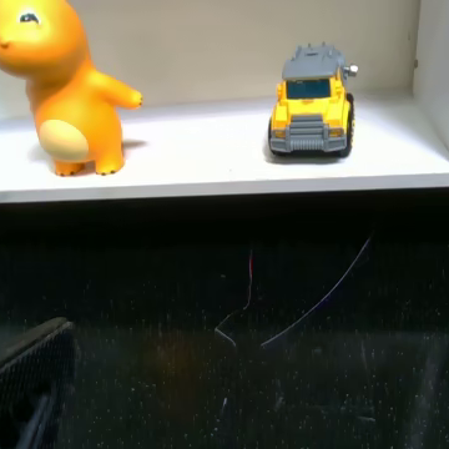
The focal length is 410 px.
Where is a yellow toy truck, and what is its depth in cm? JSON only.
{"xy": [312, 124], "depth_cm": 28.5}
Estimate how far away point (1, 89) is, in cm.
50.1
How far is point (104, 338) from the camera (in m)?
0.315
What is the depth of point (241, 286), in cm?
34.8
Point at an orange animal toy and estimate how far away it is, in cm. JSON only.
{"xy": [38, 48], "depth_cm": 27.3}
